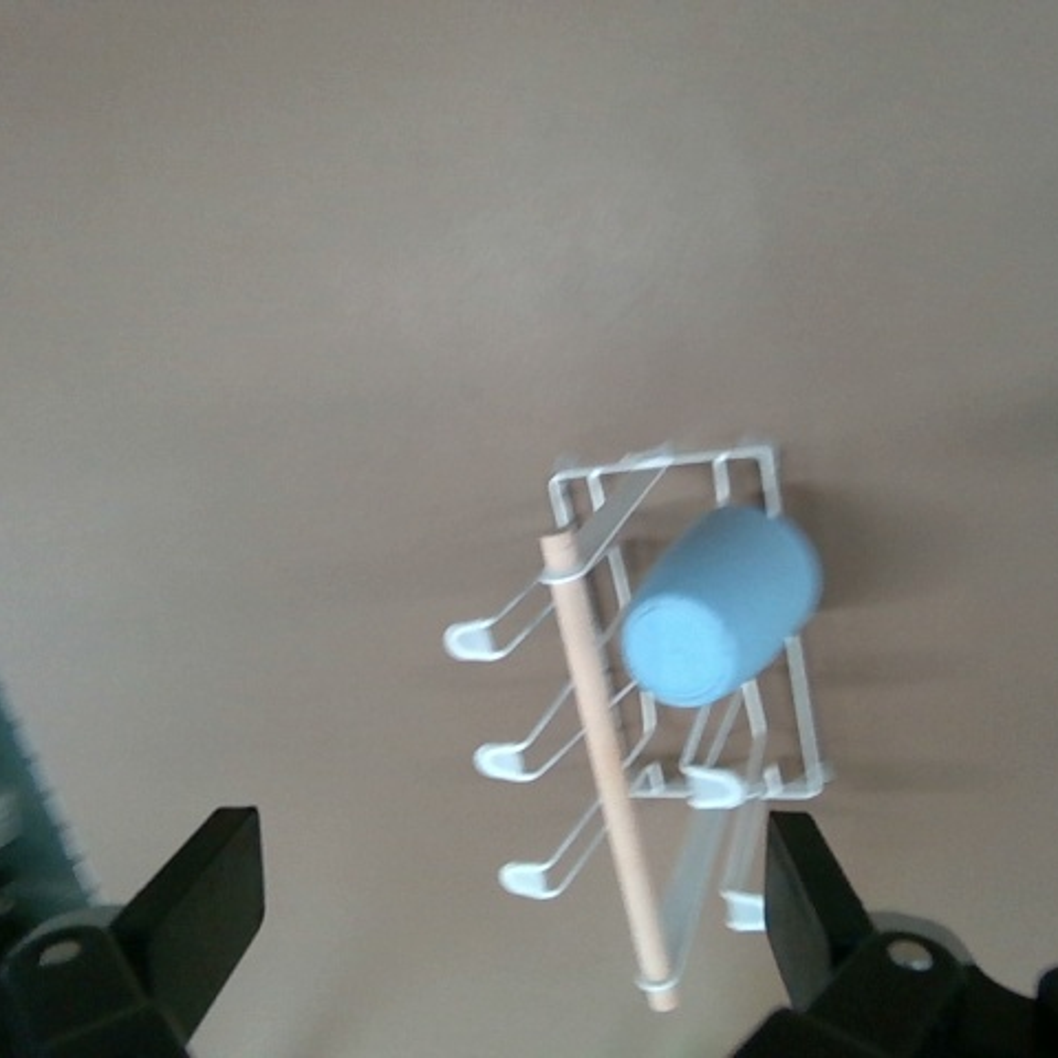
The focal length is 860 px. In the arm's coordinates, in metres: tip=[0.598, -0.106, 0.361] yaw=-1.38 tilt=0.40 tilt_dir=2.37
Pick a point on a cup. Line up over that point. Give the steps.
Cup: pixel (717, 609)
Spot straight below the gripper: (755, 461)
Error right in the image ≈ 0.005 m (measured parallel to the ground, though from here the point appears left of the landing spot)
Error up in the image ≈ -0.028 m
Image right, in the arm's axes = (cos(yaw), sin(yaw)) = (cos(-1.38), sin(-1.38)) = (0.190, -0.982)
Image up, in the arm's axes = (-sin(yaw), cos(yaw)) = (0.982, 0.190)
Move = error right × image right + error up × image up = 0.005 × (0.190, -0.982) + (-0.028) × (0.982, 0.190) = (-0.027, -0.010) m
Target = tip + move = (0.598, -0.106) + (-0.027, -0.010) = (0.571, -0.116) m
Distance to move = √((-0.027)² + (-0.010)²) = 0.029 m
Lined up already (within 0.02 m)? 0.029 ≥ 0.02, so no
